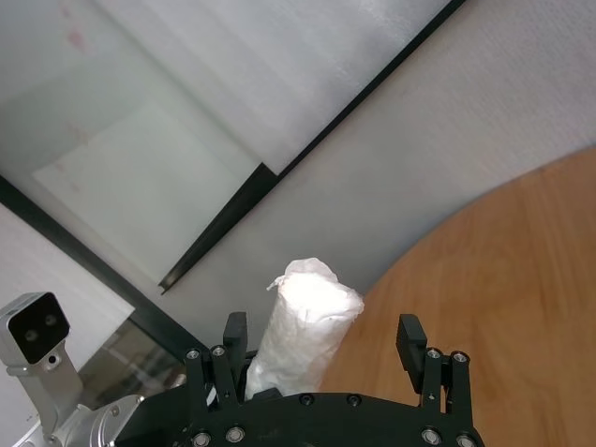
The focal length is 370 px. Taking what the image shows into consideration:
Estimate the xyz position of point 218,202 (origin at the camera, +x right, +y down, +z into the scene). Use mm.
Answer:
(-220, -57, 1030)

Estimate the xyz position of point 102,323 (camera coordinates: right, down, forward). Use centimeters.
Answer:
(-110.0, 56.5, 206.3)

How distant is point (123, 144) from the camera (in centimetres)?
107.9

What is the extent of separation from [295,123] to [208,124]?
0.25 m

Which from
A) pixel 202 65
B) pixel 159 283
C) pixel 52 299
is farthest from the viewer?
pixel 159 283

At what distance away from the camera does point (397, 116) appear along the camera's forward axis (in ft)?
1.87

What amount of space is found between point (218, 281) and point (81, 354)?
1147 mm

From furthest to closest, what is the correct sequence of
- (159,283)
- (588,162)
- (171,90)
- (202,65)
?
(159,283) → (171,90) → (202,65) → (588,162)

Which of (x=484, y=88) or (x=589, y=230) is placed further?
(x=484, y=88)

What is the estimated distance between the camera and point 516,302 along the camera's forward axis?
368 mm

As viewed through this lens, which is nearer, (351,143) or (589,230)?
(589,230)

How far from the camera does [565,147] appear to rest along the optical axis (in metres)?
0.48

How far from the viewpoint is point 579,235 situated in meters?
0.37

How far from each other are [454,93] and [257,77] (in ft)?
1.03

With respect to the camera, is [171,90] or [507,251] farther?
[171,90]

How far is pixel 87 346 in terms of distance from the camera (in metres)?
2.01

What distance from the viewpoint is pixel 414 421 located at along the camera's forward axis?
0.11 m

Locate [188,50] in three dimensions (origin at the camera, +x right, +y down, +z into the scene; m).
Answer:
(-0.195, -0.310, 0.660)

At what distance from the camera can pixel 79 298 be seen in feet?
6.66

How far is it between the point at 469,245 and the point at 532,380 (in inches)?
9.35

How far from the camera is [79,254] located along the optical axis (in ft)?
6.82

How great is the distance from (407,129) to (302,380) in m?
0.46

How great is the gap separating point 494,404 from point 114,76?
0.97 metres
